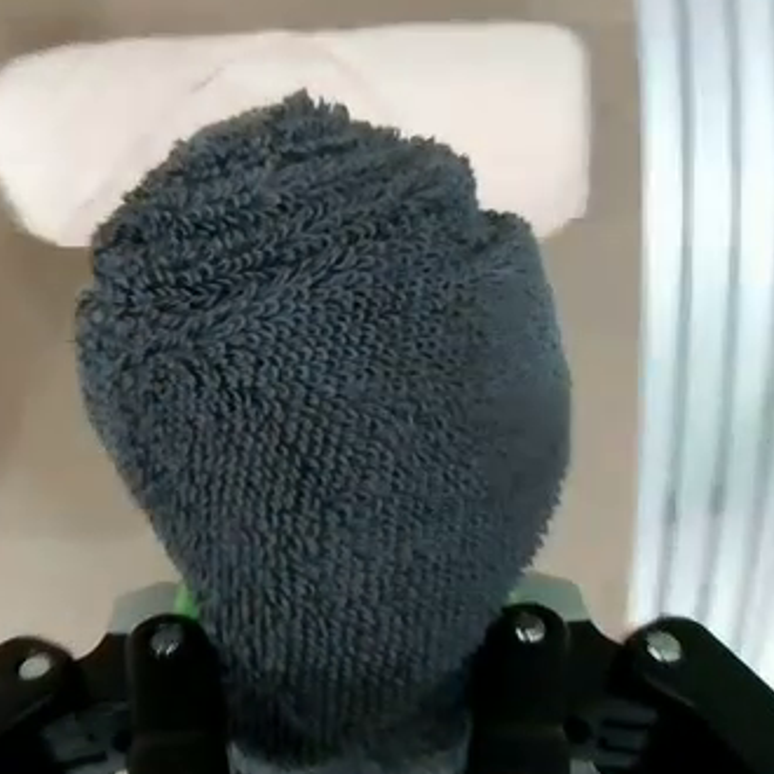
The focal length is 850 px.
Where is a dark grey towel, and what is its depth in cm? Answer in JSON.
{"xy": [324, 371], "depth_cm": 9.8}
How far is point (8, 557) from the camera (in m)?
0.40
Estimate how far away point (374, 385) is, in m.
0.10
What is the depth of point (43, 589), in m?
0.41
